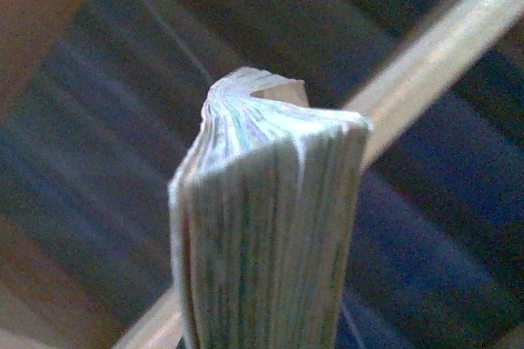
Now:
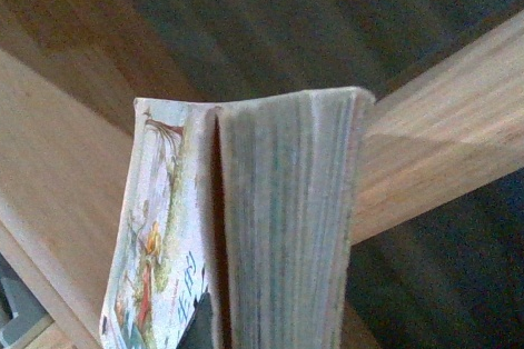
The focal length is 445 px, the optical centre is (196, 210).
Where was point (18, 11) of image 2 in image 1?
out of view
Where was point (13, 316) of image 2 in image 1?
out of view
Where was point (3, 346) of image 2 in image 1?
out of view
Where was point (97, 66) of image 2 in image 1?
out of view
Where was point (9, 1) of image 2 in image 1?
out of view
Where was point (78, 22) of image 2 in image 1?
out of view
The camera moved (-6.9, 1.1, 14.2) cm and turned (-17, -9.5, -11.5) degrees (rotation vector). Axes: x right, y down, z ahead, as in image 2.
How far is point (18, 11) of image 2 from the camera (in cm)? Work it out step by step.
In image 1: out of view, so can't triangulate
Depth: about 34.4 cm
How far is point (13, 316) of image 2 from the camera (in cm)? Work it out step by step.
In image 1: out of view, so can't triangulate
Depth: about 46.4 cm
